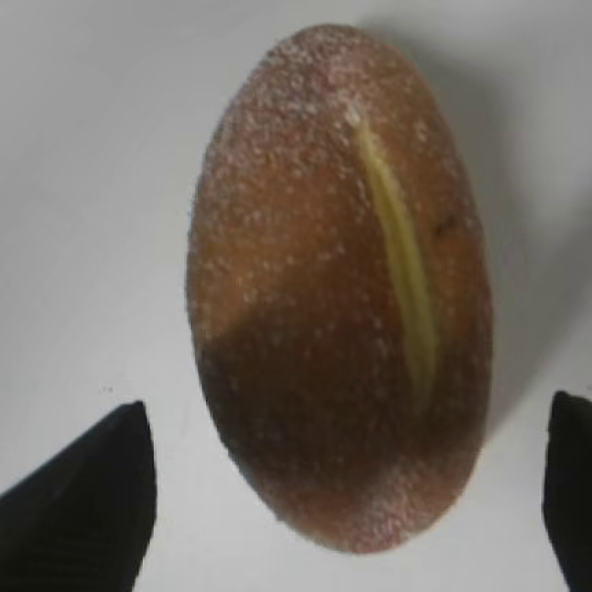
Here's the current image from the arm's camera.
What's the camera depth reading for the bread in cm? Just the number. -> 12
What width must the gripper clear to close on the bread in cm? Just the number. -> 6
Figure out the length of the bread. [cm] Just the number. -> 11
